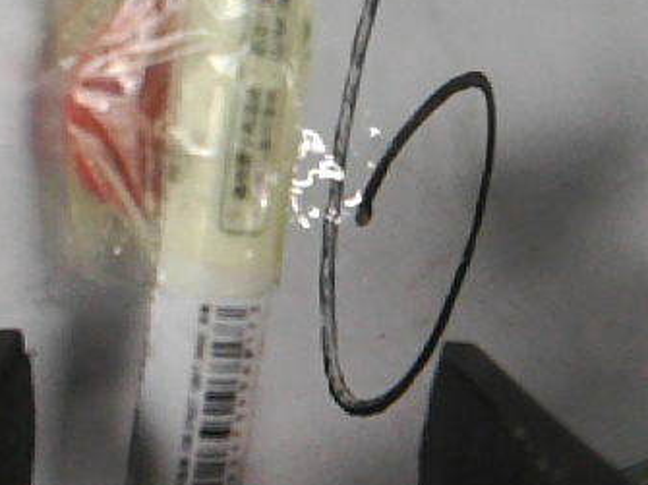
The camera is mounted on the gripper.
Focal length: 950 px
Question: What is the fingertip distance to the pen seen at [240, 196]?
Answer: Approx. 26 millimetres.

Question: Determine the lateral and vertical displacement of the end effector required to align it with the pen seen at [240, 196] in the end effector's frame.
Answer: Right: 2 millimetres / up: 25 millimetres.

